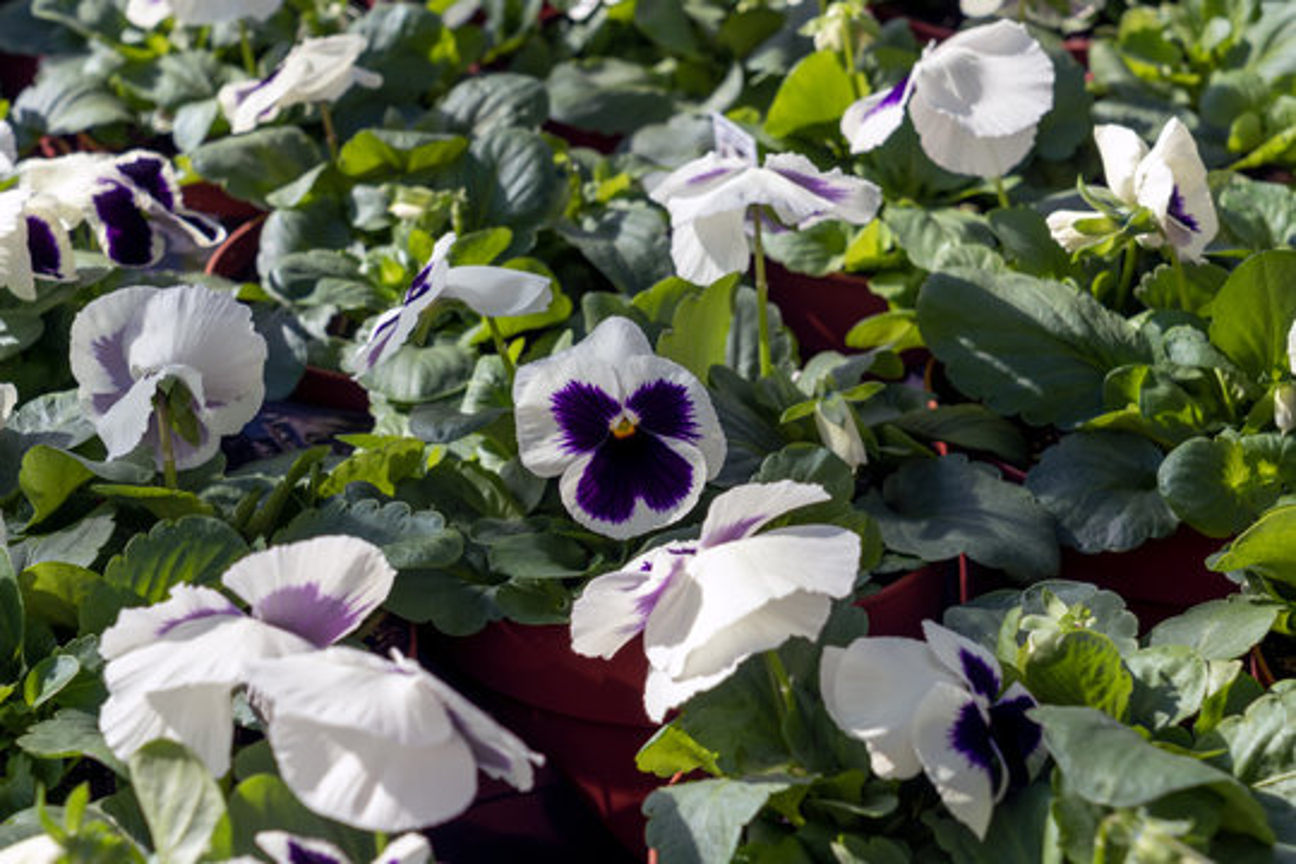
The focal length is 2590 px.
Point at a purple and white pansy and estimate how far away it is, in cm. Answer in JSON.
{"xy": [224, 642], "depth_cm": 57.2}
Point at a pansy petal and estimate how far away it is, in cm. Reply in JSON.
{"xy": [315, 586], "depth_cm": 59.7}
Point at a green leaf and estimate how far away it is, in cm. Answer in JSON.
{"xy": [1136, 769], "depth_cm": 57.8}
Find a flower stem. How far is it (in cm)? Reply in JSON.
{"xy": [762, 296], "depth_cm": 79.3}
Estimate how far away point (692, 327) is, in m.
0.795
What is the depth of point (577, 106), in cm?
114.2
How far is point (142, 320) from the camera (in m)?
0.698
